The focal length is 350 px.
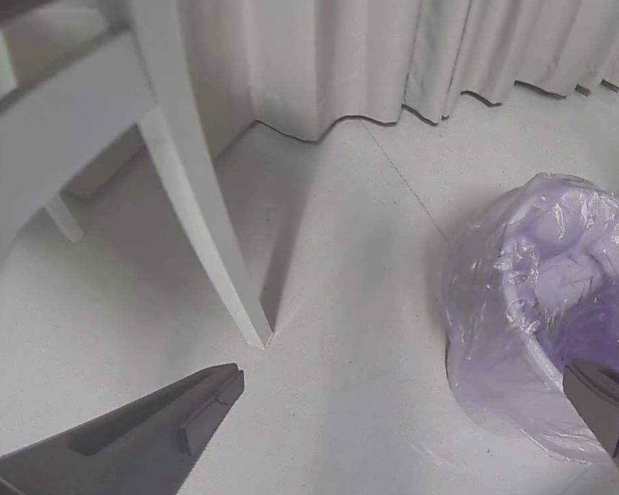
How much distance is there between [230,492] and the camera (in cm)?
35.9

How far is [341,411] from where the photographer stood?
0.404 m

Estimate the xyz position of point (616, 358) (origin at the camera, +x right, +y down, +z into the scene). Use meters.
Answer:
(0.294, 0.125, 0.253)

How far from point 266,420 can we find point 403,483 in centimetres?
17.2

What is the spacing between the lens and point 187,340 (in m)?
0.464

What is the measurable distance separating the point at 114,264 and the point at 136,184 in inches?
6.64

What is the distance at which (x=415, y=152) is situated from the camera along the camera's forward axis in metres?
0.659

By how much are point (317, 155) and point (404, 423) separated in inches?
19.04

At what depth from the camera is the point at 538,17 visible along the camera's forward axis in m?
0.582

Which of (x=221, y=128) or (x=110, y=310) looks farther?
(x=221, y=128)

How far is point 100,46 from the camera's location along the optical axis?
11.9cm

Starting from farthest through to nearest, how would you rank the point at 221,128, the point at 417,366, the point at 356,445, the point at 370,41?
the point at 221,128 > the point at 370,41 > the point at 417,366 > the point at 356,445

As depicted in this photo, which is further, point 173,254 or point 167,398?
point 173,254

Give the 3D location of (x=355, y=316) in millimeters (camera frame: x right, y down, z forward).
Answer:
(60, 95, 473)

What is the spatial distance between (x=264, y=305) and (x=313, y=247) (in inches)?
4.57

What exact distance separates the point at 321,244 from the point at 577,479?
489 millimetres

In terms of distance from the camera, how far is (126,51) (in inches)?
5.18

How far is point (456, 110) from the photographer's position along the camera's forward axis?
0.741 meters

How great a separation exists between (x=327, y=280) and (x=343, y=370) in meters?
0.131

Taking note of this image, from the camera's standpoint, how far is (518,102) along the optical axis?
766 mm

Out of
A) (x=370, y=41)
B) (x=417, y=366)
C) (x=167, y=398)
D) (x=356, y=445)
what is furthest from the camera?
(x=370, y=41)

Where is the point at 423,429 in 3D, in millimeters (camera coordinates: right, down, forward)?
(126, 224, 383)

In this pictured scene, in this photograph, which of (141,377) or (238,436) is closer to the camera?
(238,436)
